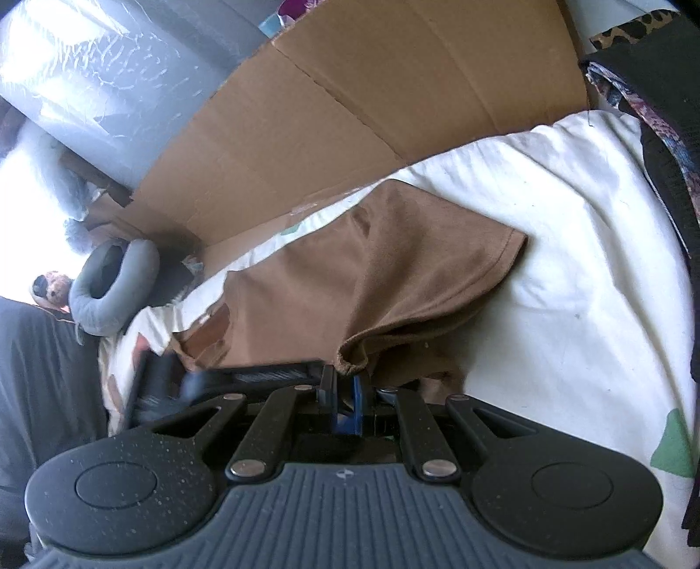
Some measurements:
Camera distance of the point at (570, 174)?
The camera is 7.7 inches from the point at (570, 174).
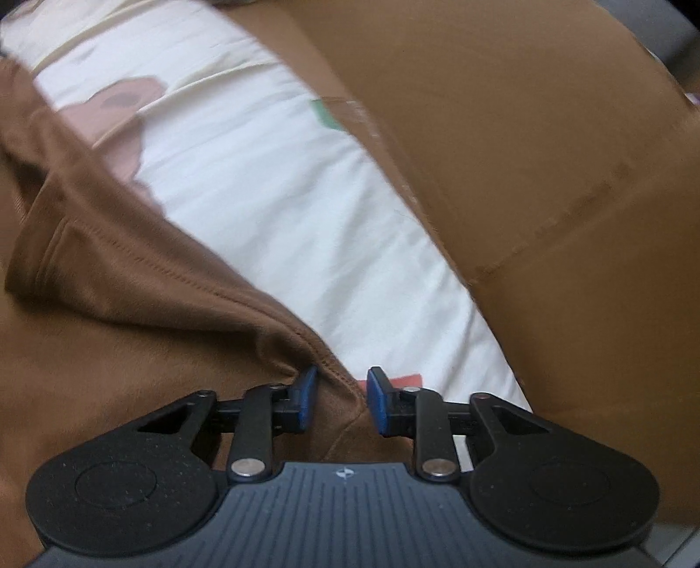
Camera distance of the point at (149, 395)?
The camera is 4.3 inches from the point at (149, 395).
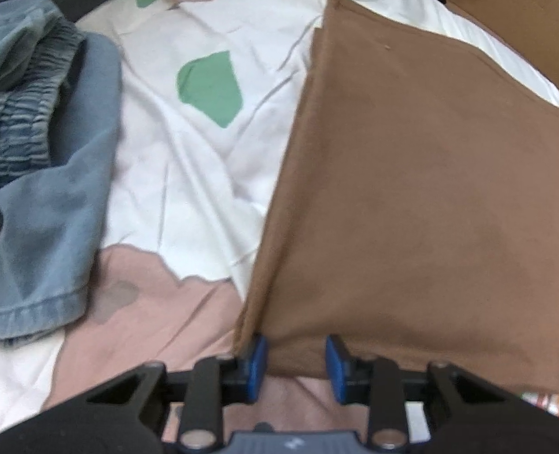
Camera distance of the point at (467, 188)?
The camera is 8.3 inches from the point at (467, 188).
